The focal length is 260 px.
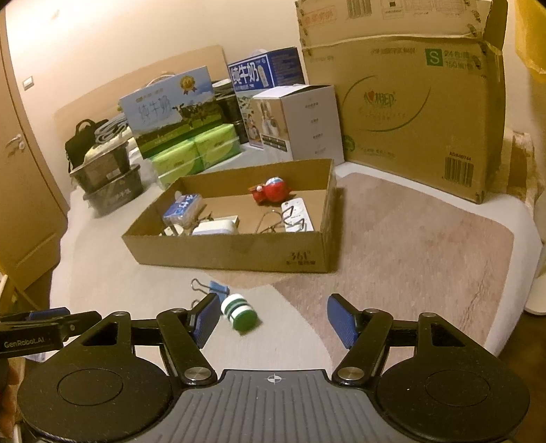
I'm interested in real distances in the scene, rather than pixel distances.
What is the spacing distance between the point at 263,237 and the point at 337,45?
0.404 m

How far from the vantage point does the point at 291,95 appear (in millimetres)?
446

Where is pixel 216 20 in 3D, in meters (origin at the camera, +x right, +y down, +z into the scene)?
(-0.429, -1.560, 1.529)

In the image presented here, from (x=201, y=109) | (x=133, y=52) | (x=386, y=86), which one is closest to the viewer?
(x=386, y=86)

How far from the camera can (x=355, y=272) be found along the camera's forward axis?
0.311 metres

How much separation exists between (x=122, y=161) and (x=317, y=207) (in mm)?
591

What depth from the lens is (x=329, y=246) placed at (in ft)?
1.099

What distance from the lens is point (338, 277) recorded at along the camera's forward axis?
310mm

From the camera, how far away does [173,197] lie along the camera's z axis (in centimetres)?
52.7

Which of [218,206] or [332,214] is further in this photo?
[218,206]

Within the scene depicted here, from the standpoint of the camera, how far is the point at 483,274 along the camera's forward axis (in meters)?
0.241

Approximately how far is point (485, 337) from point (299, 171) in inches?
15.71

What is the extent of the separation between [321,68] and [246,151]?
36.9 cm

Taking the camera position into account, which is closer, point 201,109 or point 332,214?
point 332,214

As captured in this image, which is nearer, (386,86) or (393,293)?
(393,293)

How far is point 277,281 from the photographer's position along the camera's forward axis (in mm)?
328

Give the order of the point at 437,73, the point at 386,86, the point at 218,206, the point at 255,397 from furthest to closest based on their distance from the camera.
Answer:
the point at 218,206
the point at 386,86
the point at 437,73
the point at 255,397

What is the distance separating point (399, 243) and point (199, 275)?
0.290 metres

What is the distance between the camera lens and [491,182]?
0.362 m

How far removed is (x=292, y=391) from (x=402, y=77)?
0.463m

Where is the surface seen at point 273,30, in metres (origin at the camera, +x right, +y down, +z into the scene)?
(0.001, -1.140, 1.243)

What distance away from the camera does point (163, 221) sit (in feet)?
1.586

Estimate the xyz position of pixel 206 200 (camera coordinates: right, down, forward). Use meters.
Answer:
(-0.146, -0.047, 0.559)
